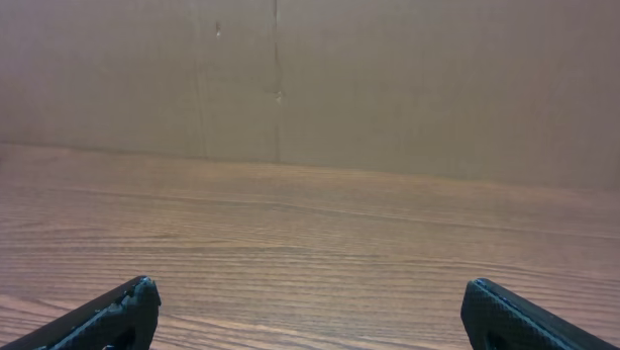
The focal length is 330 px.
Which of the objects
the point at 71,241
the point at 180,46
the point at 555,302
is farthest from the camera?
the point at 180,46

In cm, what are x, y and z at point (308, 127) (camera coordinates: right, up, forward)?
(-0.3, 8.8, 61.6)

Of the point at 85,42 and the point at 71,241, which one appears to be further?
the point at 85,42

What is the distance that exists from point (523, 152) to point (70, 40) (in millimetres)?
851

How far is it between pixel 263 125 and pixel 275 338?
1.352ft

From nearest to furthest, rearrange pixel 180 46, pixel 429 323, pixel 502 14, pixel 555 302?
pixel 429 323 → pixel 555 302 → pixel 502 14 → pixel 180 46

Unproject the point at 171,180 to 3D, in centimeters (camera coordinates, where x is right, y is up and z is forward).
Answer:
(-24.1, -1.0, 56.9)

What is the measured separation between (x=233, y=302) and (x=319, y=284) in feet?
0.302

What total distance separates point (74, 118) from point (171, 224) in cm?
40.1

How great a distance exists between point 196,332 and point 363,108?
0.440 metres

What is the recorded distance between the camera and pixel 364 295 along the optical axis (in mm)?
344

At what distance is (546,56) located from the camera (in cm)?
52.0

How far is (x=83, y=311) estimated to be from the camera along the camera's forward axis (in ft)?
0.228

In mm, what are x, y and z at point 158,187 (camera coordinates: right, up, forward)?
(-253, -21, 544)

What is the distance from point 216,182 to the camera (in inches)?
22.46

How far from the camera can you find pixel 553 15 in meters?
0.496

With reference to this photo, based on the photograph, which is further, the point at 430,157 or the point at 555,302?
the point at 430,157

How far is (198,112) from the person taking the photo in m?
0.627

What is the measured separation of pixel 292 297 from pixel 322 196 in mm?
222

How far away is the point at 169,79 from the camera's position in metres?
0.604

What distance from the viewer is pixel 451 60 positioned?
0.538 m

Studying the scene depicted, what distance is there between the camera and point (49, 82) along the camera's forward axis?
634 millimetres

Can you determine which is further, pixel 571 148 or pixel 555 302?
pixel 571 148
